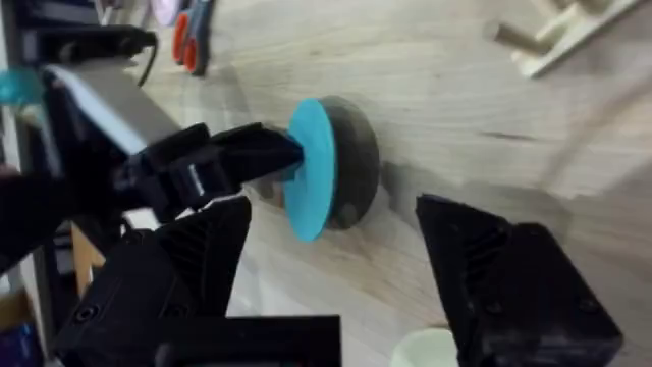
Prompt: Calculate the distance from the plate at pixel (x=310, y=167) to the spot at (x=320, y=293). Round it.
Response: Roughly 12 centimetres.

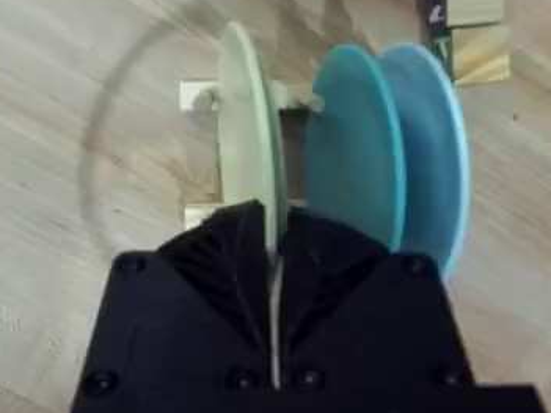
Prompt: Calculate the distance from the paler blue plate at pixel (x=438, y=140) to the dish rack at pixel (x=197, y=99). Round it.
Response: Roughly 14 centimetres.

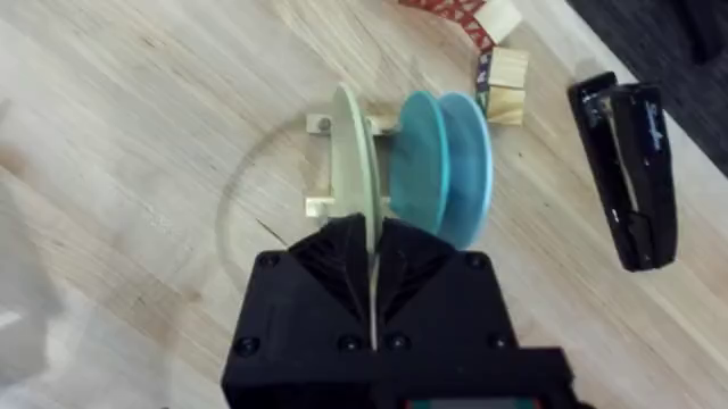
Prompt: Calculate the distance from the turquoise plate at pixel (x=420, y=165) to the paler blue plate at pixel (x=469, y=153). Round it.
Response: Roughly 3 centimetres.

